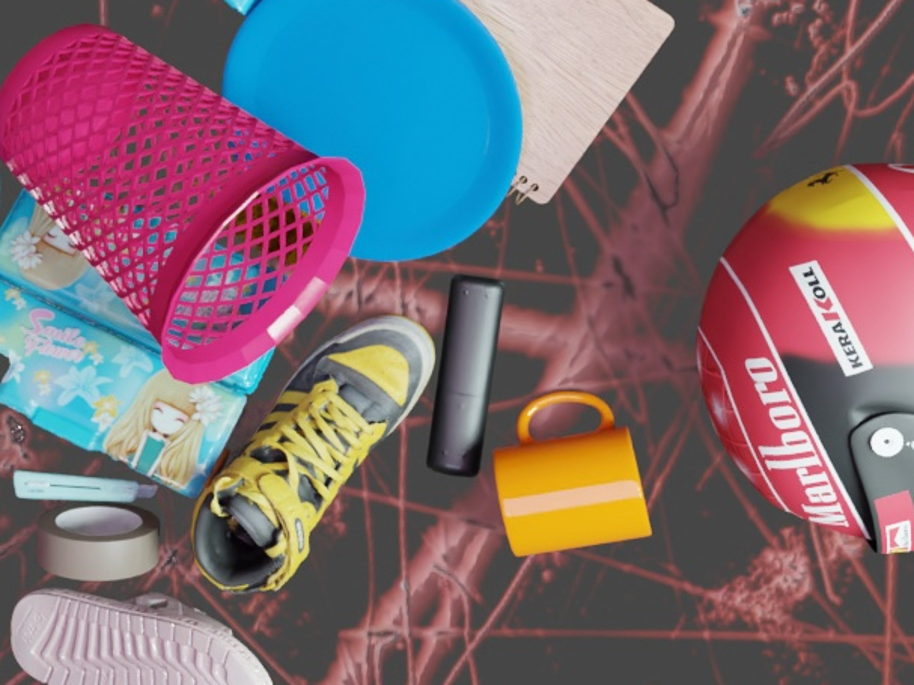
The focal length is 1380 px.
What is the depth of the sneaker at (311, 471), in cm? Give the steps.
Edges: (411, 319), (212, 583)
Actual size across the line of sight ≈ 24.0 cm
Size in pixels = √((411 - 212)² + (583 - 319)²) = 331 px
Distance from the camera = focal length × actual size / size in pixels = 1380 × 24.0 / 331 = 100.1 cm
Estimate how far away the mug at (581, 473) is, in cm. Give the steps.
Edges: (550, 391), (581, 548)
Actual size across the line of sight ≈ 11.5 cm
Size in pixels = √((581 - 550)² + (548 - 391)²) = 160 px
Distance from the camera = focal length × actual size / size in pixels = 1380 × 11.5 / 160 = 99.2 cm
